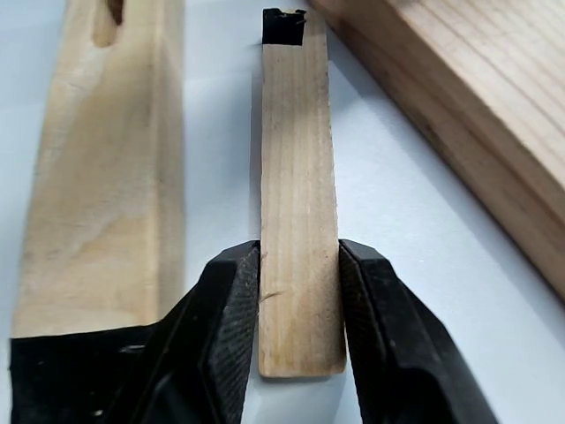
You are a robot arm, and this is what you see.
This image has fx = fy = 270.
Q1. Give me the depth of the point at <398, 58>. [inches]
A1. Roughly 4.6 in.

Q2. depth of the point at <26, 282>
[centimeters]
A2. Roughly 7.9 cm.

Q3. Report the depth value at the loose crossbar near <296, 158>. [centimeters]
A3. Roughly 10.2 cm.

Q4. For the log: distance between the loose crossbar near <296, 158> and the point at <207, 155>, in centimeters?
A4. Roughly 4.2 cm.

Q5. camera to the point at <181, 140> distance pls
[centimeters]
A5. Roughly 11.5 cm.

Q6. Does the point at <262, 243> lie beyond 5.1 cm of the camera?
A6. Yes.

